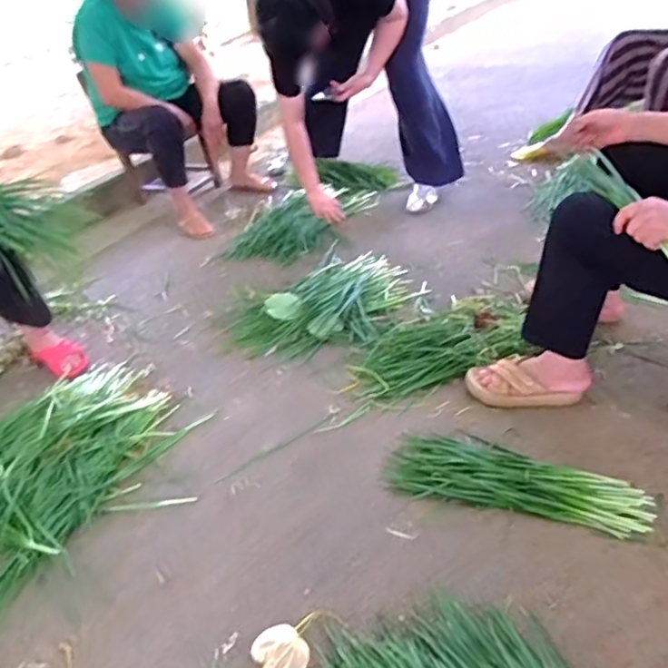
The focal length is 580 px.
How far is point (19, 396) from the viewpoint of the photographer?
148.0cm

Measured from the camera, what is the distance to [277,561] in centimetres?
101.5

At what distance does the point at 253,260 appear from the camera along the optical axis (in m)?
1.889

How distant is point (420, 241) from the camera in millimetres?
1860

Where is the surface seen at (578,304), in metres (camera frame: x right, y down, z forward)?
(0.467, -0.056, 1.098)

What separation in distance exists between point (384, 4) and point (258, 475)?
61.86 inches

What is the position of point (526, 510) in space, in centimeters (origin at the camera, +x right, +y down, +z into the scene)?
(34.4, 31.5, 102.6)

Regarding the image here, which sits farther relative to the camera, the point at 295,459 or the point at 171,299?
the point at 171,299

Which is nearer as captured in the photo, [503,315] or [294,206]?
[503,315]

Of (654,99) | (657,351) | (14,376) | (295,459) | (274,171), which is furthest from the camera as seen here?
(274,171)

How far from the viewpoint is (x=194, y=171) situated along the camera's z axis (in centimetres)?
247.7

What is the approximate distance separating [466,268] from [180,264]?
95.2cm

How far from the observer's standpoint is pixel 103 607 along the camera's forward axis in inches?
38.73

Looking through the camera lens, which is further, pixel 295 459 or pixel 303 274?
pixel 303 274

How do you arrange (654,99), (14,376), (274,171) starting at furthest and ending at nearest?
(274,171), (654,99), (14,376)

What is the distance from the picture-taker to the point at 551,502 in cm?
101.6

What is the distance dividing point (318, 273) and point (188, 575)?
98.0 cm

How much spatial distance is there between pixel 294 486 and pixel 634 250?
0.757 meters

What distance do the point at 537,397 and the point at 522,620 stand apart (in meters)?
0.464

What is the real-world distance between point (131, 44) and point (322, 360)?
148.8 centimetres

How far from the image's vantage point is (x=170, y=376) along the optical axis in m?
1.471

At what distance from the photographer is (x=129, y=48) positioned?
6.889ft

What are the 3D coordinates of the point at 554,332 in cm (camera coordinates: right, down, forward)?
(43.7, -0.3, 114.2)
